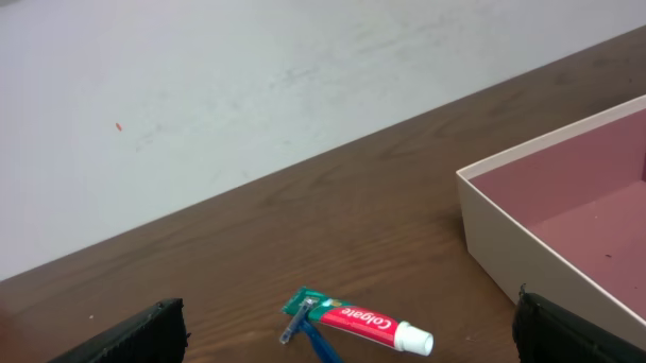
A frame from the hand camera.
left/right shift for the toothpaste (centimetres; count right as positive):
-0.7
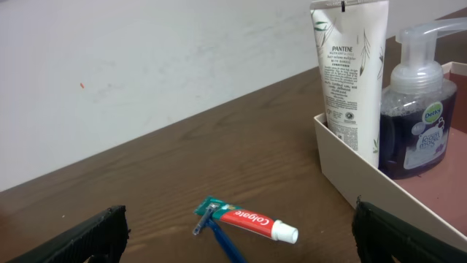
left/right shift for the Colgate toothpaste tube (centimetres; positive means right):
-0.7
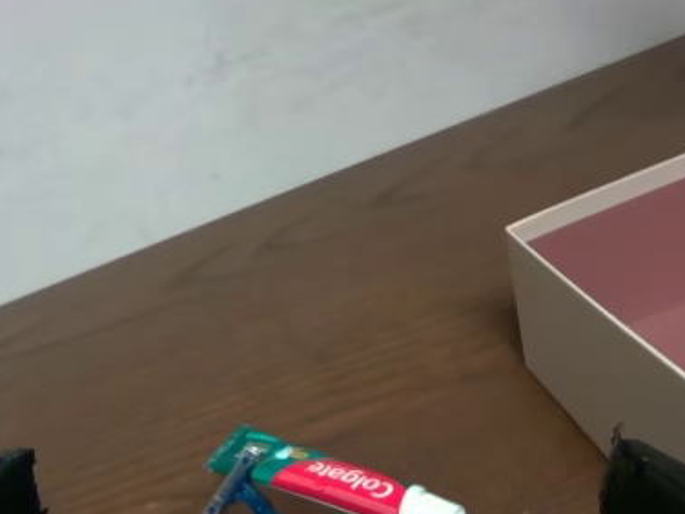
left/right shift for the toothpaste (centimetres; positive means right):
-0.7
